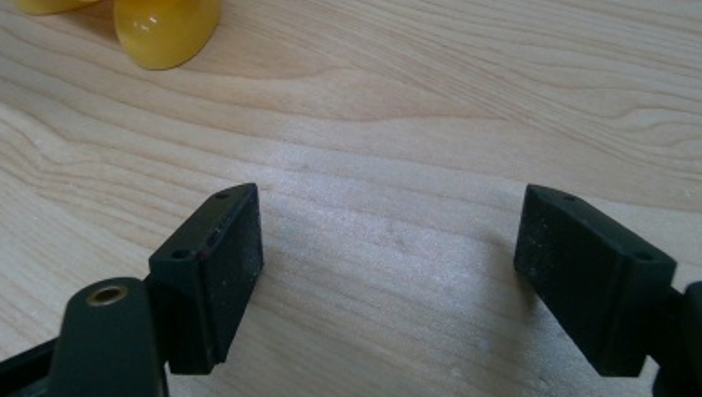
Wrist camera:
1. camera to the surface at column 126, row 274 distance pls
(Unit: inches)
That's 4.1 inches.
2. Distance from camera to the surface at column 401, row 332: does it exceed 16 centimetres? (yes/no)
No
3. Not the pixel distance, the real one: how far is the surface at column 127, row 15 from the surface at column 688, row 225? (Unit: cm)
Roughly 18.1 centimetres in a straight line.
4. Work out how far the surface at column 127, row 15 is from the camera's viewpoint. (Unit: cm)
12.7 centimetres, roughly.
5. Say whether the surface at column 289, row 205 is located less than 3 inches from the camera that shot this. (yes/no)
No
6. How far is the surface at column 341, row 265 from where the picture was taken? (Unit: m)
Close to 0.105 metres.
